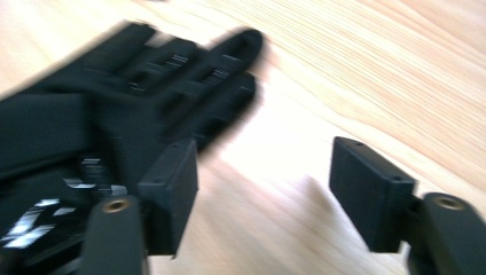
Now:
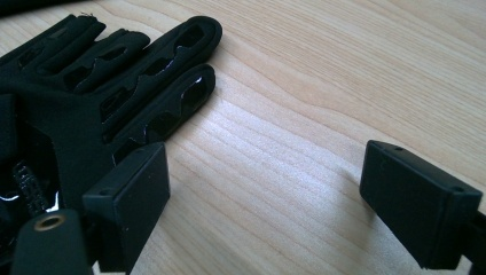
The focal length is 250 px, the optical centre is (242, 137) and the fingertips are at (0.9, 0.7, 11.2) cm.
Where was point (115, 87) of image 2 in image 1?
[169, 91]
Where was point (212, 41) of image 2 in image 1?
[254, 51]
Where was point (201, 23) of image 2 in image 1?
[244, 33]
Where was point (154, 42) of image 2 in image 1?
[203, 51]
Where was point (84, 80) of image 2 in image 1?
[142, 84]
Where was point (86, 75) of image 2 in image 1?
[144, 79]
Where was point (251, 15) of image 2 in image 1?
[291, 27]
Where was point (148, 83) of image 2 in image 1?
[197, 88]
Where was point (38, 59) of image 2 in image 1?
[103, 62]
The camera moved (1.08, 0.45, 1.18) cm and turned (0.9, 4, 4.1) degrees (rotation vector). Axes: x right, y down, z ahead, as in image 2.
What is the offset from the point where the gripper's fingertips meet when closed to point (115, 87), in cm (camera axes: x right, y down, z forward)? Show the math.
Same point in image 1: (169, 91)
Lens distortion: small
Without the rotation = (169, 91) rotated by (-0.9, -4, -4.1) degrees = (147, 100)
Disparity in x = 147 − 115 = 32 px
Pixels from centre = 147 − 242 = -95 px
Depth = (focal length × move right − pixels from centre × move ahead) / disparity = (250 × 1.08 − (-95) × 1.18) / 32 = (270 − (-112.1)) / 32 = 382.1 / 32 = 11.9 cm
Right of the camera = (x − centre x) × depth / focal length = (115 − 242) × 11.9 / 250 = -6.0 cm
Down from the camera = (y − centre y) × depth / focal length = (87 − 137) × 11.9 / 250 = -2.4 cm
Offset = (right, down, depth) − fingertips = (-6.0, -2.4, 11.9) − (0.9, 0.7, 11.2) = (-6.9, -3.1, 0.7) cm
Between the fingers? no
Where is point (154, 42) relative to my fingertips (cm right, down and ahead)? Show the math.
Same point in image 1: (203, 51)
Lens distortion: small
Without the rotation = (203, 51) rotated by (-0.9, -4, -4.1) degrees = (179, 58)
Disparity in x = 179 − 154 = 25 px
Pixels from centre = 179 − 242 = -63 px
Depth = (focal length × move right − pixels from centre × move ahead) / disparity = (250 × 1.08 − (-63) × 1.18) / 25 = (270 − (-74.34)) / 25 = 344.34 / 25 = 13.8 cm
Right of the camera = (x − centre x) × depth / focal length = (154 − 242) × 13.8 / 250 = -4.9 cm
Down from the camera = (y − centre y) × depth / focal length = (42 − 137) × 13.8 / 250 = -5.2 cm
Offset = (right, down, depth) − fingertips = (-4.9, -5.2, 13.8) − (0.9, 0.7, 11.2) = (-5.8, -5.9, 2.6) cm
Between the fingers? no
